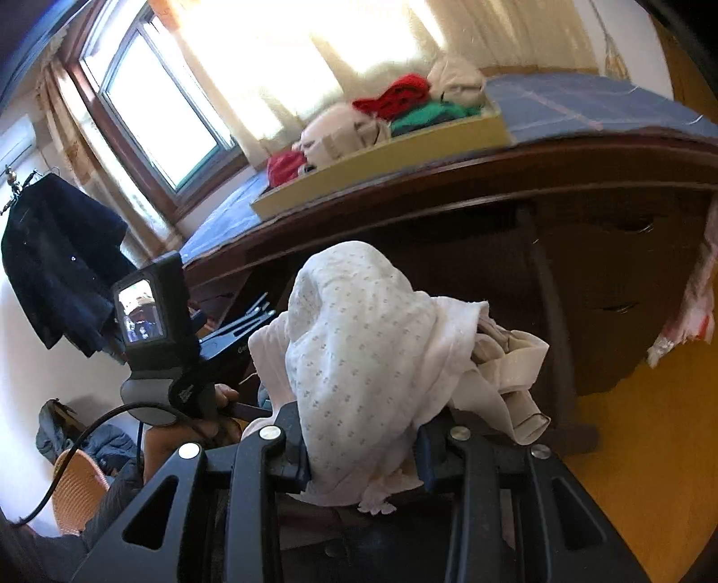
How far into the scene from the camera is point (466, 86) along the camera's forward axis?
9.88 inches

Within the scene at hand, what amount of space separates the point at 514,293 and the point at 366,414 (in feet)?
0.877

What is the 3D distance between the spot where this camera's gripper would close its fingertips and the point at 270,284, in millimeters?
386

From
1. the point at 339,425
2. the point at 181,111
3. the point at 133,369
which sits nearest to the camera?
the point at 339,425

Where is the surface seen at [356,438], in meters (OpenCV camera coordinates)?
(-0.002, 0.039, 0.075)

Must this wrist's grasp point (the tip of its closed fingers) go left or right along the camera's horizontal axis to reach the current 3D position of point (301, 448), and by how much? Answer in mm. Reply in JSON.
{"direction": "left", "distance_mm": 20}

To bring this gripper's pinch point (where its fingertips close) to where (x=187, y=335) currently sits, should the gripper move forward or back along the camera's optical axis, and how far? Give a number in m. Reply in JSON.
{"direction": "forward", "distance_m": 0.045}

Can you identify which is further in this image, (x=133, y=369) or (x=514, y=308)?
(x=514, y=308)

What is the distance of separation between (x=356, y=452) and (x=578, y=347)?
1.819 feet

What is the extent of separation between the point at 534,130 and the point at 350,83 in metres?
0.638

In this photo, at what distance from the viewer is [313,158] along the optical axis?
0.261m

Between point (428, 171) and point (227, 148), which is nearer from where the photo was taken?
point (428, 171)

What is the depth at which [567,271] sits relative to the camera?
0.297 m

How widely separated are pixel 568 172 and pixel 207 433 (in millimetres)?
378

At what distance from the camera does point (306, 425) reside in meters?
0.077

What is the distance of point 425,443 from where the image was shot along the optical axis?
0.248 feet

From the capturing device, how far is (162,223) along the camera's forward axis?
1187 millimetres

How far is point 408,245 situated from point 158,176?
1.503 meters

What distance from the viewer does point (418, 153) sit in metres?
0.216

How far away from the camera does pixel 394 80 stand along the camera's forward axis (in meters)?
0.551

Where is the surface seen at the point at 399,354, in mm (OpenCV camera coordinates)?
(11, 14, 83)

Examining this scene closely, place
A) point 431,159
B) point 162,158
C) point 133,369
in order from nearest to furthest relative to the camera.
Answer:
point 133,369 < point 431,159 < point 162,158

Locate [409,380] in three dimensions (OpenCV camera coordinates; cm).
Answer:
(1.5, 2.2, 8.2)

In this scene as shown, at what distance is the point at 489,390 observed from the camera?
94 mm

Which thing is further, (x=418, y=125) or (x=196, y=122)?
(x=196, y=122)

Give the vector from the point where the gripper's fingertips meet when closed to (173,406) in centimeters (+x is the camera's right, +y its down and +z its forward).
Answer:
(-12.8, 3.0, 1.6)

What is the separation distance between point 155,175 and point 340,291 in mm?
1675
